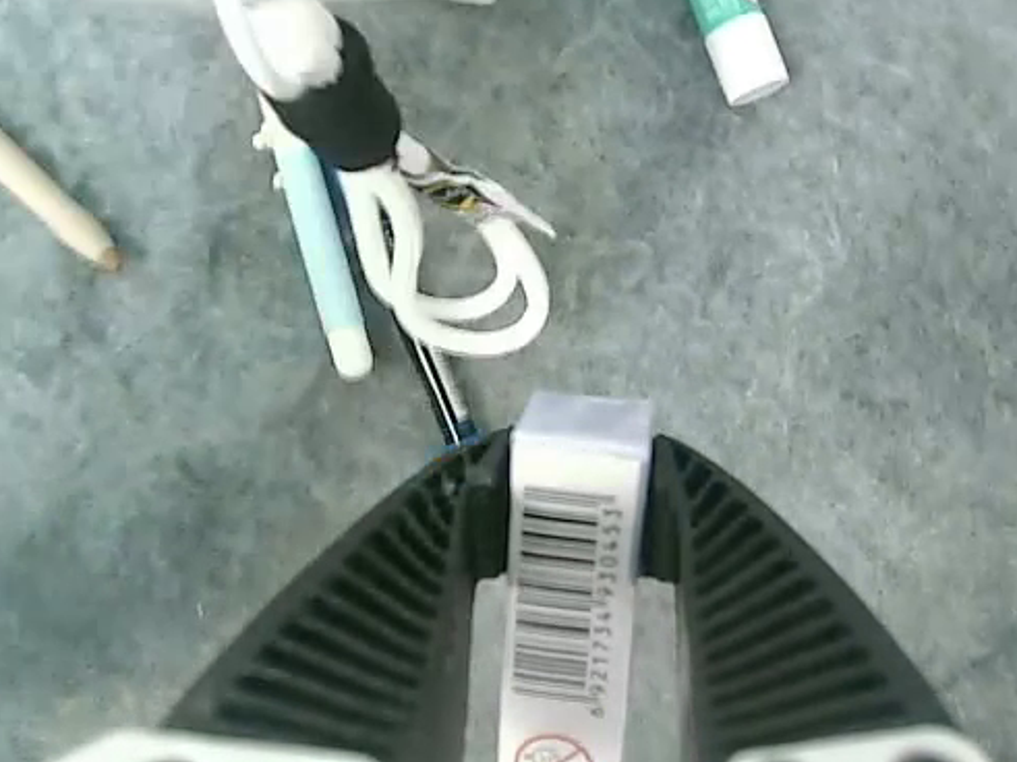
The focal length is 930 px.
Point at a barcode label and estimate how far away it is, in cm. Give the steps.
Position in the image: (560, 603)
Edges: (516, 591), (594, 599)
Span in the image = sqrt((594 - 516)^2 + (599 - 591)^2) = 78 px
Physical span: about 1.0 cm
Distance from the camera = focal length * physical span / span in the image = 930 * 1.0 / 78 = 11.9 cm
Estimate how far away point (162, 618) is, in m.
0.285
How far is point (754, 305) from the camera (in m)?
0.297
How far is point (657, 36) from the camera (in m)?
0.300
